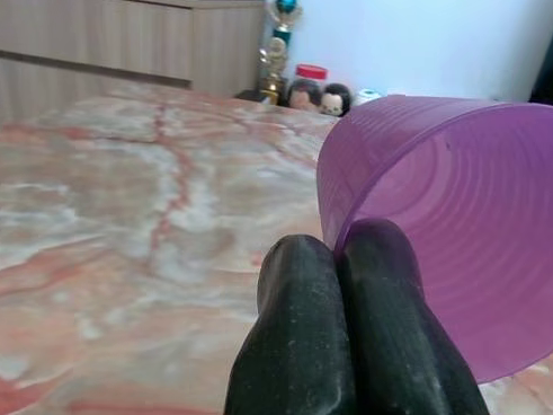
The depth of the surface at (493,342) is 129 mm.
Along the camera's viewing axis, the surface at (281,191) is 554 mm out.
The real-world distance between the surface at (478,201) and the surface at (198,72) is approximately 1012 mm.
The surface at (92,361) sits 285 mm from the camera.
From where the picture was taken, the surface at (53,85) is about 1173 mm away.
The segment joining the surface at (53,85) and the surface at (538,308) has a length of 1268 mm.
